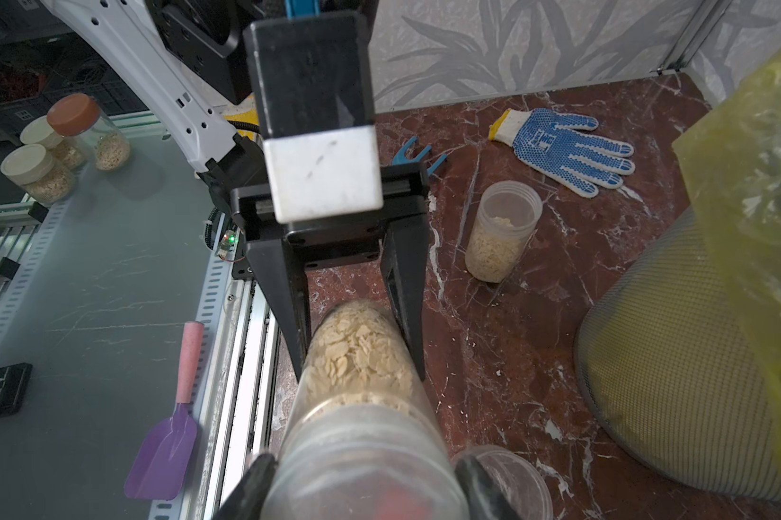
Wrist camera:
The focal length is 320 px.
### Can you estimate how wide the jar at column 76, row 117 actually is?
Approximately 8 centimeters

### Distance, the dotted glove at column 578, row 158 to the jar at column 76, row 117?
Approximately 87 centimeters

### Depth to the dotted glove at column 578, row 158, please.
Approximately 51 centimeters

